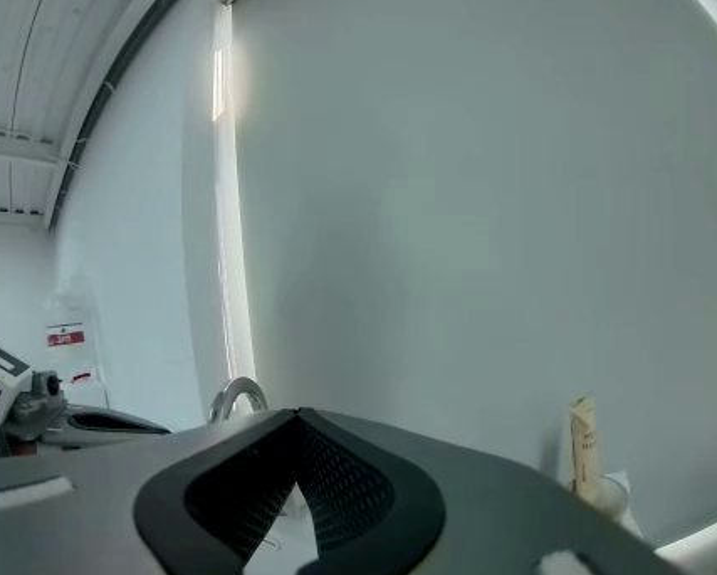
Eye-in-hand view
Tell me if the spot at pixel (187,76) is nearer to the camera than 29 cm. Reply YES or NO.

NO

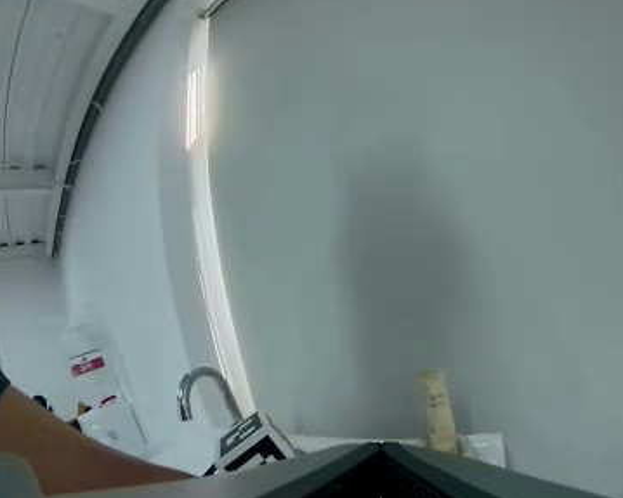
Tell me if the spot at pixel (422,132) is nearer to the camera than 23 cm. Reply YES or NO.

NO

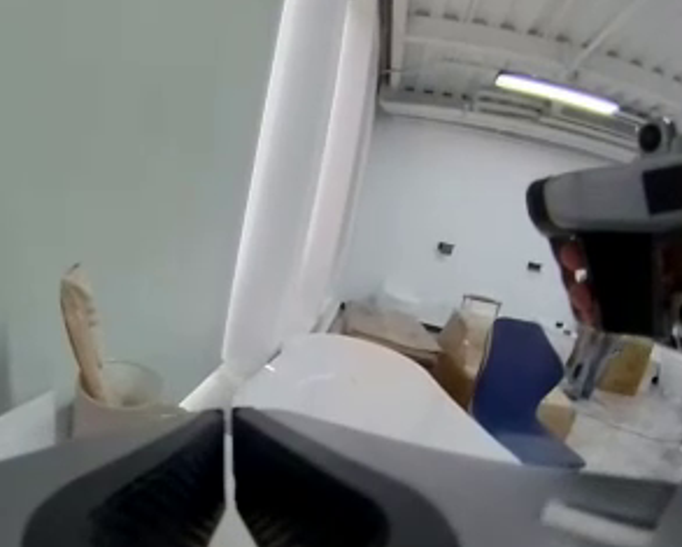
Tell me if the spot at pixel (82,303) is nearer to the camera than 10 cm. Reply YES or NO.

NO

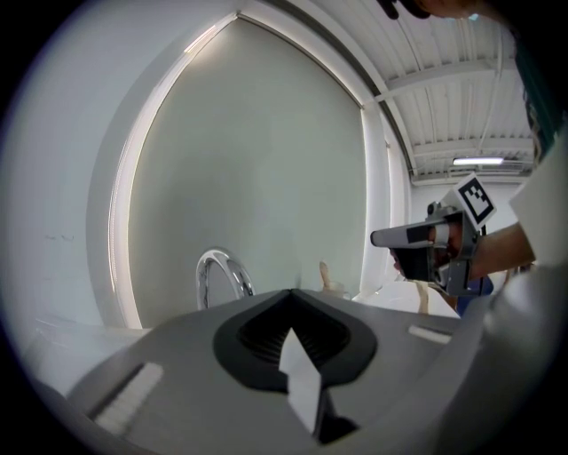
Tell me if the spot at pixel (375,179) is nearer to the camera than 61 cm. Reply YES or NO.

NO

